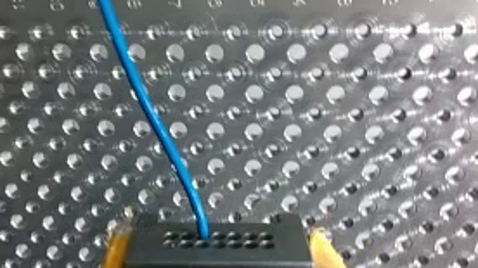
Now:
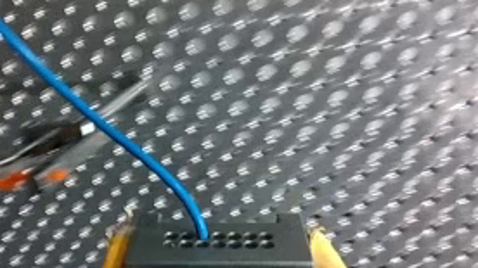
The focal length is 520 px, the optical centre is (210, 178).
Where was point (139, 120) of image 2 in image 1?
out of view
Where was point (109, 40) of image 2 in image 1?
out of view
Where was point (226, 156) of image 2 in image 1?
[37, 267]
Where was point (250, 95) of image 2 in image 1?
[60, 214]
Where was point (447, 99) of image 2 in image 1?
hidden
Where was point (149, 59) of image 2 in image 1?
out of view
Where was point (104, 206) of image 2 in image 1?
out of view
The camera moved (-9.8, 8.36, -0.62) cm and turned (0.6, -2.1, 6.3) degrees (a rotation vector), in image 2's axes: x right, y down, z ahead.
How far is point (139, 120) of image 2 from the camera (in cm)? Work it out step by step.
Same point in image 1: out of view, so can't triangulate
Estimated depth ≈ 33.2 cm
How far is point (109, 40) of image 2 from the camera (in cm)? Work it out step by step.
Same point in image 1: out of view, so can't triangulate
Estimated depth ≈ 31.6 cm
